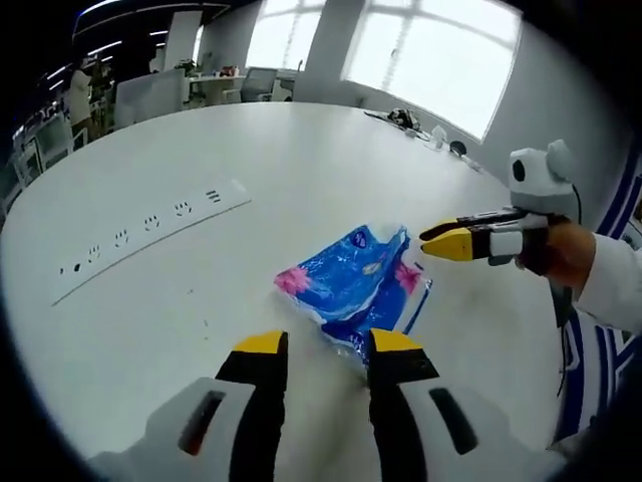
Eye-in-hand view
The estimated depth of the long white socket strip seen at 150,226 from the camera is 168mm.
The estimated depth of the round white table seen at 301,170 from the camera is 322mm.
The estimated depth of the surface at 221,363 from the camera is 112mm.
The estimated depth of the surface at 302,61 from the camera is 2145mm.
